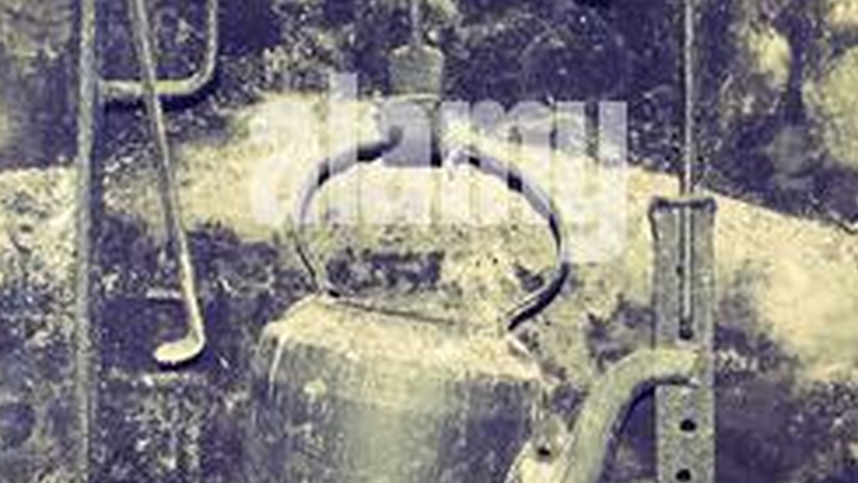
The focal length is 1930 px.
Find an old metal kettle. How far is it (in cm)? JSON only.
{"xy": [421, 421], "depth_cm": 161.8}
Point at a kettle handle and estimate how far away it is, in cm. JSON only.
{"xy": [460, 155], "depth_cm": 169.7}
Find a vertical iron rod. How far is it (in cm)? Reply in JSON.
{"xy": [85, 306], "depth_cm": 174.1}
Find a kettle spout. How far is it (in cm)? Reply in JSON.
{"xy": [593, 439], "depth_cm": 168.6}
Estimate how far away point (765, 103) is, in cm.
176.1
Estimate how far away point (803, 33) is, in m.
1.76
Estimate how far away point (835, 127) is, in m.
1.75
